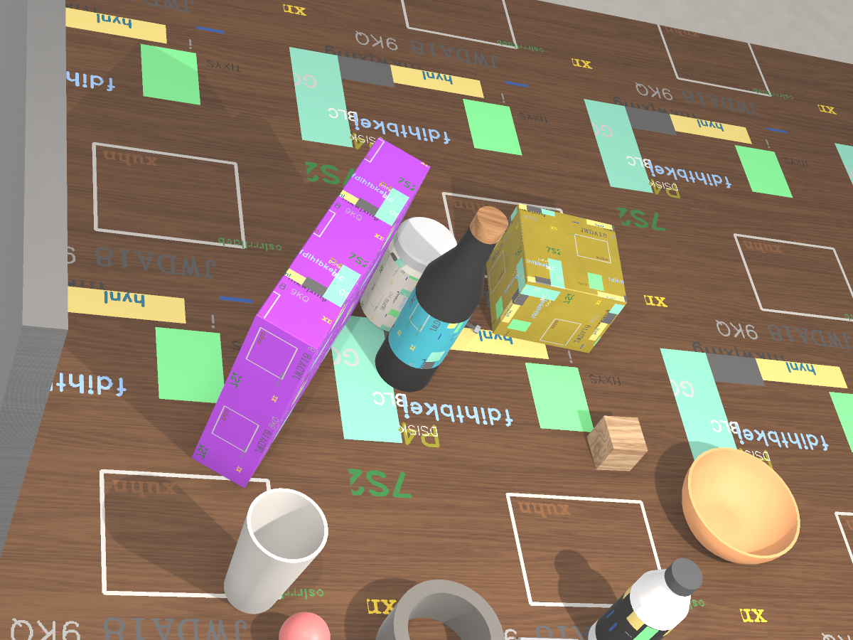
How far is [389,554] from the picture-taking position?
4.252 ft

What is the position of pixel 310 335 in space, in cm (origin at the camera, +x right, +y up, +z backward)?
(-9.2, -1.2, -113.2)

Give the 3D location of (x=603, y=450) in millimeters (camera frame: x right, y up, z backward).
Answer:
(178, -131, -1436)

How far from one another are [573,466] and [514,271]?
8.31 inches

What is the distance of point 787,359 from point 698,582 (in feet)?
1.659

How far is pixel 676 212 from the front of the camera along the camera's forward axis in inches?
68.71

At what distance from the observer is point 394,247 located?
139.1cm

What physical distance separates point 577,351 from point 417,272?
0.243 metres

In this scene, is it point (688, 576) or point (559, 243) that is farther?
point (559, 243)

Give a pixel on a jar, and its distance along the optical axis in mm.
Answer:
[404,268], 1386 mm

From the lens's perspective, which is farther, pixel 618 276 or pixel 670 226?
pixel 670 226

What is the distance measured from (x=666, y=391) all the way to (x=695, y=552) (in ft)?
0.648

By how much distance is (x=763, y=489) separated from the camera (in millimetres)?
1474

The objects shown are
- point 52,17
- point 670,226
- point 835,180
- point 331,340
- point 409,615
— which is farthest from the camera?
point 835,180

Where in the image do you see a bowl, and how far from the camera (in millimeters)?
(739, 507), 1479 millimeters

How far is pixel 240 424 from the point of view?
4.012 ft

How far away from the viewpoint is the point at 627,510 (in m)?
1.430

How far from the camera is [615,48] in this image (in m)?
1.910

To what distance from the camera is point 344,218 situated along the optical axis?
1224 mm
